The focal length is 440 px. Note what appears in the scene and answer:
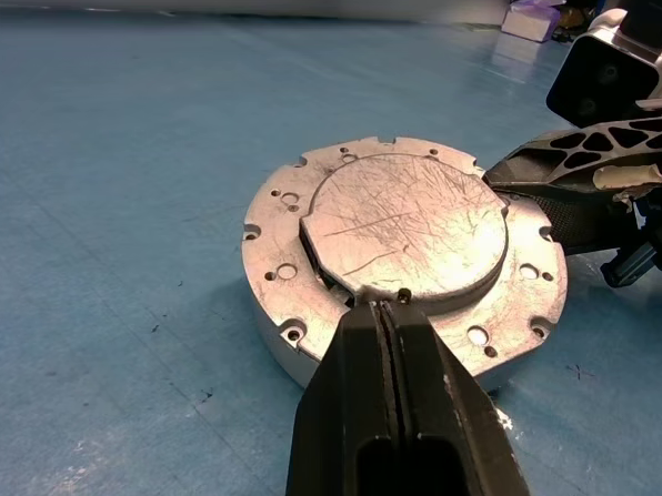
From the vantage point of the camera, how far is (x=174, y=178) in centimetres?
19.9

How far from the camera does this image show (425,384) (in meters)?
0.07

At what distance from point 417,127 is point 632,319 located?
8.05 inches

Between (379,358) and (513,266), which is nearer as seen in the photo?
(379,358)

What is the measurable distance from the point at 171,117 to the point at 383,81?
0.23 meters

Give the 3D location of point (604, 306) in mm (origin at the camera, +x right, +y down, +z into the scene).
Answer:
(113, 25, 177)

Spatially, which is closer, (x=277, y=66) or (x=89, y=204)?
(x=89, y=204)

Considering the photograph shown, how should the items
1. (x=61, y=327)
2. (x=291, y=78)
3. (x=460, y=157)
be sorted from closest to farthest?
(x=61, y=327), (x=460, y=157), (x=291, y=78)

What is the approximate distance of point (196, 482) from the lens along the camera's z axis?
98mm

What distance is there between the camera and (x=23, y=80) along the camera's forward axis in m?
0.27

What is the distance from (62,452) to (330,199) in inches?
3.64

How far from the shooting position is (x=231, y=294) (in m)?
0.15

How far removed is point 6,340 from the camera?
12.0cm

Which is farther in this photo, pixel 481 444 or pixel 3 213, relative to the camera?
pixel 3 213

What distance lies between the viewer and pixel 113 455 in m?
0.10

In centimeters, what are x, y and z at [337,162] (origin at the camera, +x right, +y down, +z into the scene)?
(0.2, -2.9, 14.9)

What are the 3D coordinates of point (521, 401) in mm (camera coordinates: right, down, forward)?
(59, 48, 132)

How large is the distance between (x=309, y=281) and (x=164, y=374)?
4.8cm

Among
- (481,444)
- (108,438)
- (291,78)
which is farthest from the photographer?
(291,78)

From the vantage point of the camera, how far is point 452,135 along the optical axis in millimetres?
330

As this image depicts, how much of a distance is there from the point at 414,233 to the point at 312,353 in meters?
0.04

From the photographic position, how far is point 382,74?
0.43 m

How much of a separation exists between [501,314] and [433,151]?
6.6 centimetres
